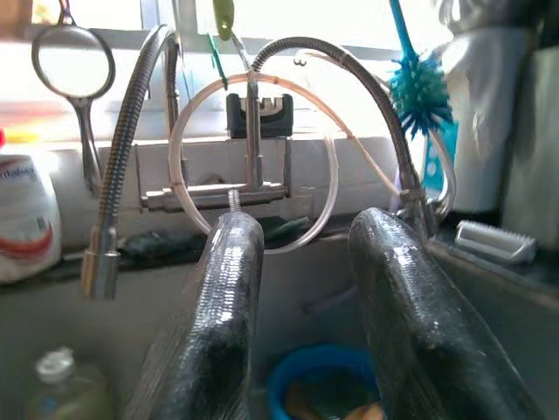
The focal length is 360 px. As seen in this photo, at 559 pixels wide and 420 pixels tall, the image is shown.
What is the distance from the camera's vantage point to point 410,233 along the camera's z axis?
0.085 meters

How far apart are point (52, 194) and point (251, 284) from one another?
400 millimetres

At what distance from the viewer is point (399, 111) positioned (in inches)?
13.59

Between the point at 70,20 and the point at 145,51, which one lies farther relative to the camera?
the point at 70,20

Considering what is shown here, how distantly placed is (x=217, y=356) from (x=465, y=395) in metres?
0.039

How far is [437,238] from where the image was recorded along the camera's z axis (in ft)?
1.442

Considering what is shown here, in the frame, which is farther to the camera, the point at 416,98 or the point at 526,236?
the point at 526,236

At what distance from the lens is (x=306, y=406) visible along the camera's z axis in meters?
0.433

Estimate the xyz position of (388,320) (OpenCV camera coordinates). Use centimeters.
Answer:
(2.2, 2.3, 7.0)

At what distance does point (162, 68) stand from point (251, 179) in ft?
0.537

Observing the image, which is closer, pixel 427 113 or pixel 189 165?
pixel 427 113

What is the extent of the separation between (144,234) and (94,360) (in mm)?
150

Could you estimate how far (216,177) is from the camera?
18.10 inches

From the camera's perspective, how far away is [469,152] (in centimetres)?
43.5

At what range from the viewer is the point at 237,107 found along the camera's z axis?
1.483ft

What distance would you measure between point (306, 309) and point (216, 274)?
0.445 meters

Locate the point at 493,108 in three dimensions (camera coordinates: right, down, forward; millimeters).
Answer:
(254, -120, 410)

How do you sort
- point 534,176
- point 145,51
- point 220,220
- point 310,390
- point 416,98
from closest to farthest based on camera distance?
point 220,220
point 145,51
point 416,98
point 534,176
point 310,390

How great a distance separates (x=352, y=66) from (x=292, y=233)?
21.3 centimetres

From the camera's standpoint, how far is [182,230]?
1.410 feet

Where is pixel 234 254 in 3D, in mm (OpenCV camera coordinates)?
(-10, 10, 75)

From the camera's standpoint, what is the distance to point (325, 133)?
1.655ft

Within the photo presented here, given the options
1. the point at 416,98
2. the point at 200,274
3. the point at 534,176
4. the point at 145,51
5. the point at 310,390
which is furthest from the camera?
the point at 310,390
